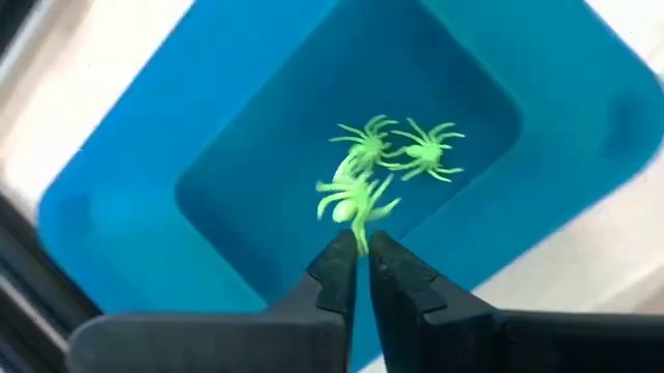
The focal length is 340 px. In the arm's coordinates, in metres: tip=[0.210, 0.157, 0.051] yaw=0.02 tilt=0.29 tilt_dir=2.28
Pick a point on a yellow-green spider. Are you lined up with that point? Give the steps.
Yellow-green spider: pixel (367, 150)
Going straight down, the gripper lands at: (377, 212)
Offset right in the picture: about -0.004 m
Offset up in the picture: about 0.030 m
Picture right, in the arm's axes = (cos(yaw), sin(yaw)) = (cos(0.02), sin(0.02)) = (1.000, 0.020)
Picture up, in the arm's axes = (-sin(yaw), cos(yaw)) = (-0.020, 1.000)
Move = offset right * picture right + offset up * picture up = -0.004 * (1.000, 0.020) + 0.030 * (-0.020, 1.000) = (-0.005, 0.030) m
New position = tip + move = (0.210, 0.157) + (-0.005, 0.030) = (0.205, 0.187) m
Distance to move = sqrt((-0.005)^2 + 0.030^2) = 0.030 m
Lined up (within 0.02 m)? 0.030 >= 0.02, so no
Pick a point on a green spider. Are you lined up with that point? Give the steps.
Green spider: pixel (425, 150)
Going straight down, the gripper lands at: (377, 212)
Offset right in the picture: about 0.023 m
Offset up in the picture: about 0.031 m
Picture right, in the arm's axes = (cos(yaw), sin(yaw)) = (cos(0.02), sin(0.02)) = (1.000, 0.020)
Picture up, in the arm's axes = (-sin(yaw), cos(yaw)) = (-0.020, 1.000)
Move = offset right * picture right + offset up * picture up = 0.023 * (1.000, 0.020) + 0.031 * (-0.020, 1.000) = (0.022, 0.031) m
New position = tip + move = (0.210, 0.157) + (0.022, 0.031) = (0.232, 0.188) m
Distance to move = sqrt(0.022^2 + 0.031^2) = 0.038 m
Lined up (within 0.02 m)? 0.038 >= 0.02, so no
